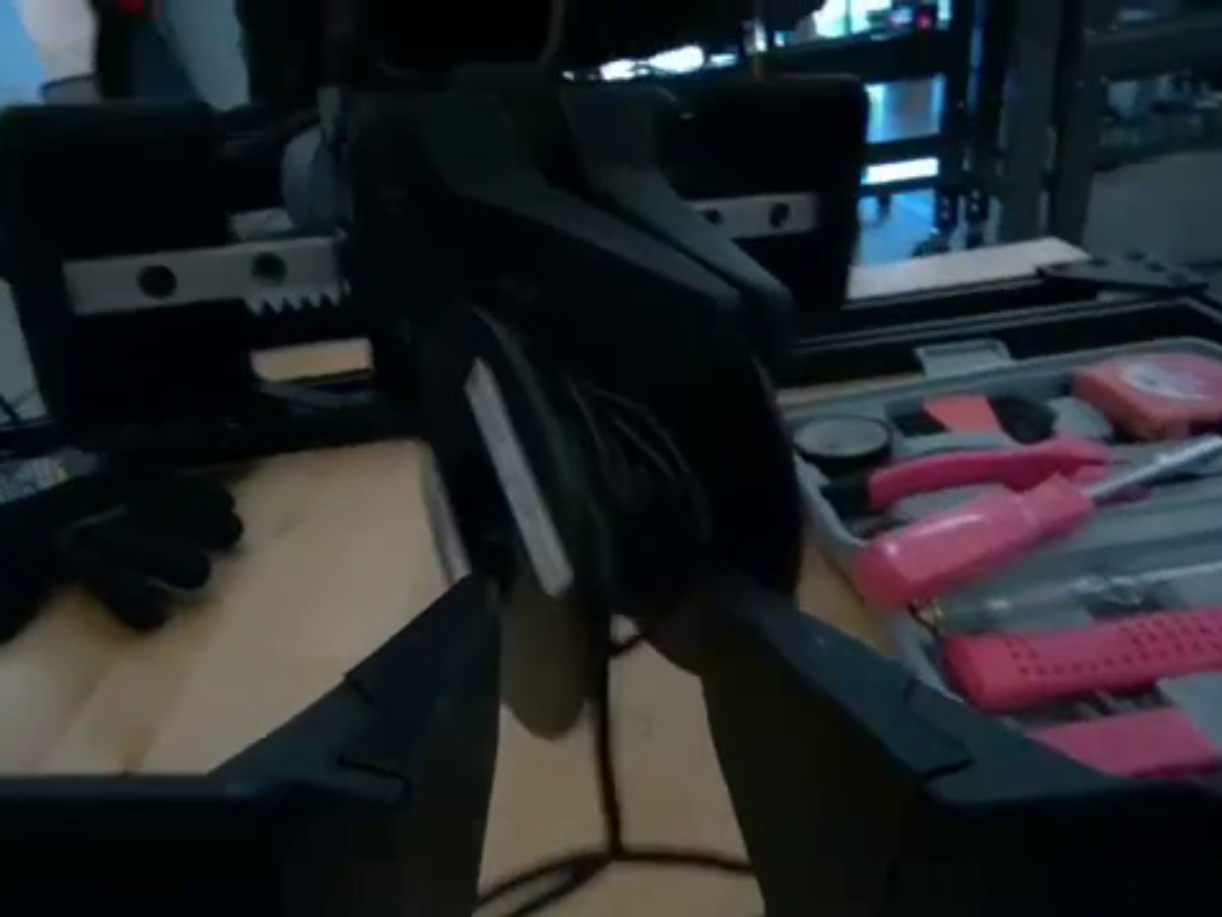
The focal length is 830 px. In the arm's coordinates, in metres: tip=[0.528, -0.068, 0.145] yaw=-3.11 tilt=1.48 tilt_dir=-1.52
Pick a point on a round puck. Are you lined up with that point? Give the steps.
Round puck: at (846, 444)
Spot straight below the gripper: (599, 605)
Offset right in the image ≈ 0.115 m
Offset up in the image ≈ 0.239 m
Image right, in the arm's axes = (cos(yaw), sin(yaw)) = (cos(-3.11), sin(-3.11)) = (-1.000, -0.032)
Image up, in the arm's axes = (-sin(yaw), cos(yaw)) = (0.032, -1.000)
Move = offset right · image right + offset up · image up = 0.115 · (-1.000, -0.032) + 0.239 · (0.032, -1.000) = (-0.107, -0.243) m
Target = tip + move = (0.528, -0.068) + (-0.107, -0.243) = (0.421, -0.311) m
Length of the move = √((-0.107)² + (-0.243)²) = 0.266 m
Lined up (within 0.02 m)? 0.266 ≥ 0.02, so no
